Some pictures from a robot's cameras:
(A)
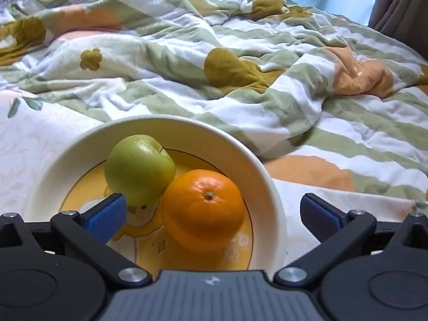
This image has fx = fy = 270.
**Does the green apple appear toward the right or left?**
left

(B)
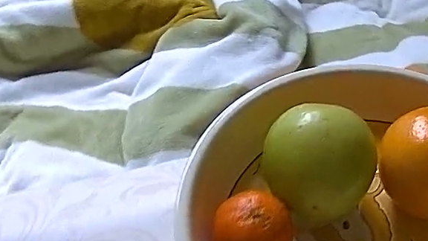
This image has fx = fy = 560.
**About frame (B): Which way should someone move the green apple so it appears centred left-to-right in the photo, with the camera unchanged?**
left

